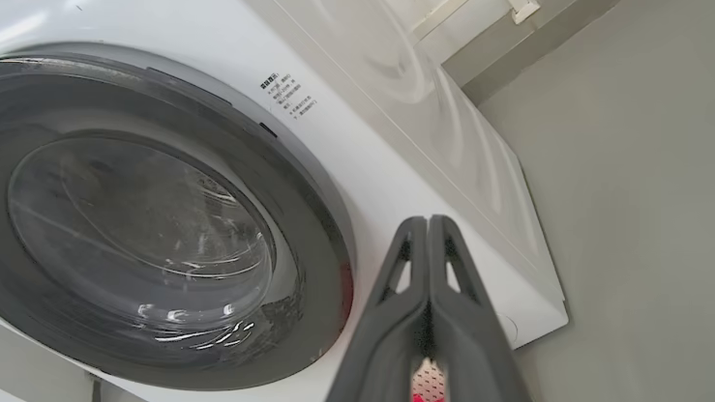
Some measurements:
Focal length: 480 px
> Is it the case that point column 294, row 192 lies farther from the camera than point column 140, row 266? True or false?
false
> Is it the case that point column 58, row 34 lies farther from the camera than point column 590, row 165? True or false?
false
> Is it the case that point column 240, row 170 lies farther from the camera than point column 126, row 301? True or false?
false
> What distance is point column 245, row 27 from the camera at? Don't use digits.
forty centimetres
> Q: distance between point column 126, row 301 and point column 58, row 34? Don't use digits.
thirty-seven centimetres
